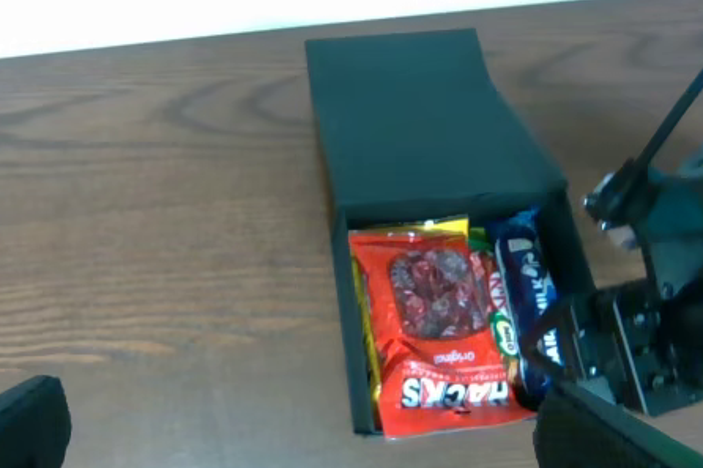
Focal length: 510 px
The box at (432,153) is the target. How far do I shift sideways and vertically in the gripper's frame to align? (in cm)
Right 12.2 centimetres / down 7.6 centimetres
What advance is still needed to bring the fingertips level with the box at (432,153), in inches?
14.9 inches
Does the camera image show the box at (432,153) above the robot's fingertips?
Yes
